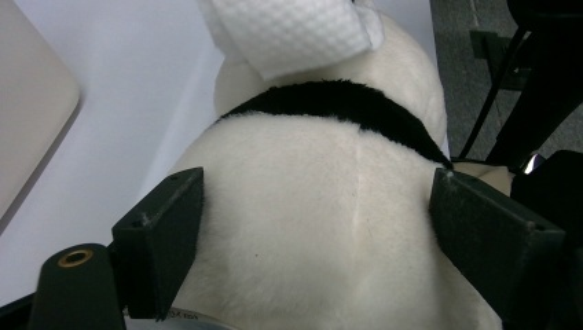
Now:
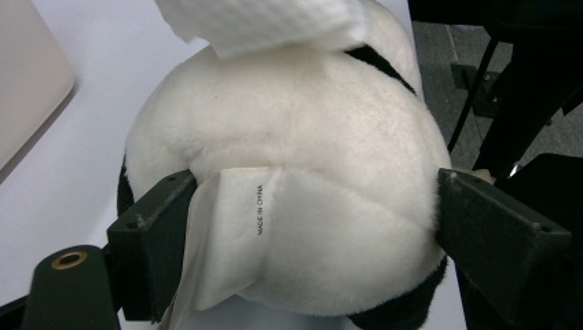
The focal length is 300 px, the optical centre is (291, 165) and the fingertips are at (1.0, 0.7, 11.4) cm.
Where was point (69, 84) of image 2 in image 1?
[75, 97]
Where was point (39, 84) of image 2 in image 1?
[45, 104]
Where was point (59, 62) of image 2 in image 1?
[63, 77]
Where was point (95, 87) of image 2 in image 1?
[102, 96]
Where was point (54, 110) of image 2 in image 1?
[62, 127]
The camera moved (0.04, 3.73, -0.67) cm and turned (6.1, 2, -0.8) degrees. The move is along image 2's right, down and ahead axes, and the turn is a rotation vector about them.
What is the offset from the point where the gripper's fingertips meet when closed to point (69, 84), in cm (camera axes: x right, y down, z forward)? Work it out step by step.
Match in image 1: (75, 97)
Lens distortion: small
Corrected for the turn = (75, 97) rotated by (-6.1, -2, 0.8) degrees = (64, 126)
Parallax in y = 126 - 84 = 42 px
Pixels from centre = 126 - 165 = -39 px
Depth = (focal length * move down - pixels from centre * move ahead) / parallax = (300 * 3.73 - (-39) * (-0.67)) / 42 = (1119 - 26.13) / 42 = 1092.87 / 42 = 26.0 cm
Right of the camera: about -19.5 cm
Down from the camera: about -7.1 cm
From the fingertips = (right, down, depth) - fingertips = (-19.5, -7.1, 26.0) - (1.0, 0.7, 11.4) = (-20.5, -7.8, 14.6) cm
Between the fingers? no
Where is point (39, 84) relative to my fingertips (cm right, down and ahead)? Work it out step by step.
Match in image 1: (45, 104)
Lens distortion: small
Corrected for the turn = (45, 104) rotated by (-6.1, -2, 0.8) degrees = (32, 132)
Parallax in y = 132 - 84 = 48 px
Pixels from centre = 132 - 165 = -33 px
Depth = (focal length * move down - pixels from centre * move ahead) / parallax = (300 * 3.73 - (-33) * (-0.67)) / 48 = (1119 - 22.11) / 48 = 1096.89 / 48 = 22.9 cm
Right of the camera: about -19.5 cm
Down from the camera: about -6.2 cm
From the fingertips = (right, down, depth) - fingertips = (-19.5, -6.2, 22.9) - (1.0, 0.7, 11.4) = (-20.5, -6.9, 11.5) cm
Between the fingers? no
